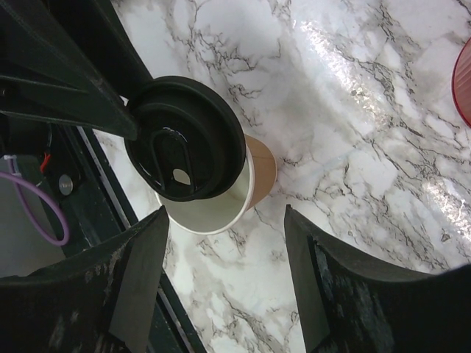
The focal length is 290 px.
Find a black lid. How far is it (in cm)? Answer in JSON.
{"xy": [190, 132], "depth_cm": 17.0}
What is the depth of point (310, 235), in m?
0.104
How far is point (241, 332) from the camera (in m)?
0.311
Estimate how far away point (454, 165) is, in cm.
21.8
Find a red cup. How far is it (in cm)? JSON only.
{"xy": [460, 68], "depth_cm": 20.9}
